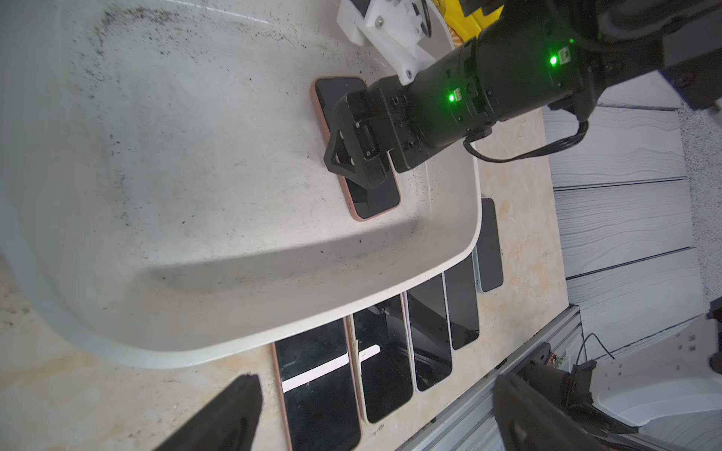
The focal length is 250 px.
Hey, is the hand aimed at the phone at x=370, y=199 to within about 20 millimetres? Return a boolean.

True

